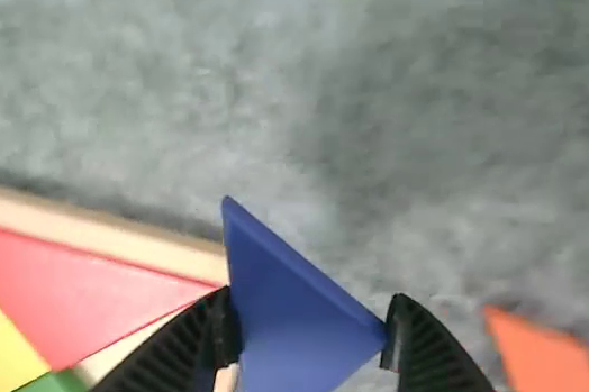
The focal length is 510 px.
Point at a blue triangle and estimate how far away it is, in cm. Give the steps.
Position in the image: (309, 335)
Endpoints: (241, 325), (368, 310)
Size in the image = √((368 - 241)² + (325 - 310)²) = 128 px
Physical size ≈ 3.0 cm
Depth = focal length × physical size / size in the image = 510 × 3.0 / 128 = 12.0 cm
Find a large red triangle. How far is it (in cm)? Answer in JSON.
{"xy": [74, 301], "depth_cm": 16.4}
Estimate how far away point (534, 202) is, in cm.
15.5
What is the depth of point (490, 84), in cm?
14.5
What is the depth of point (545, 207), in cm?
15.6
